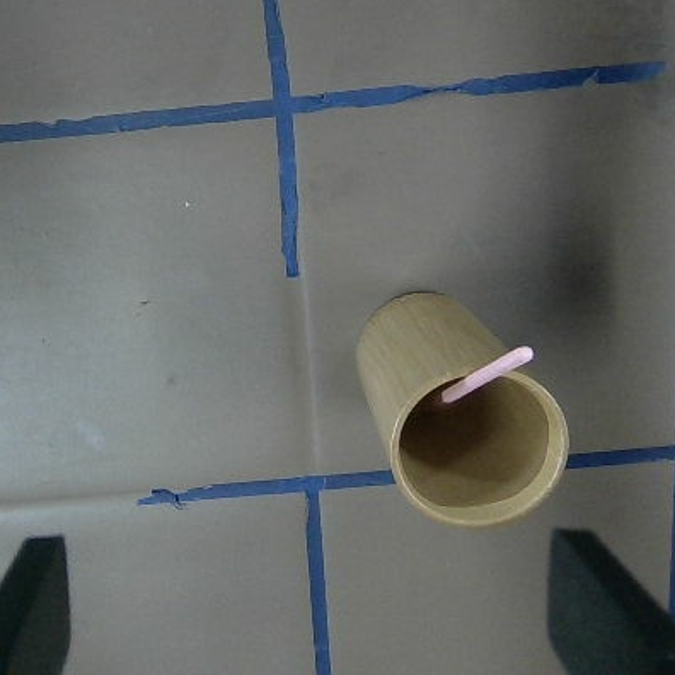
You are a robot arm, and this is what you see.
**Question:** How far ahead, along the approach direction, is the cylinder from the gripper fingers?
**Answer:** 25.4 centimetres

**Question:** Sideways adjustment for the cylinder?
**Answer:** Right: 10.9 centimetres

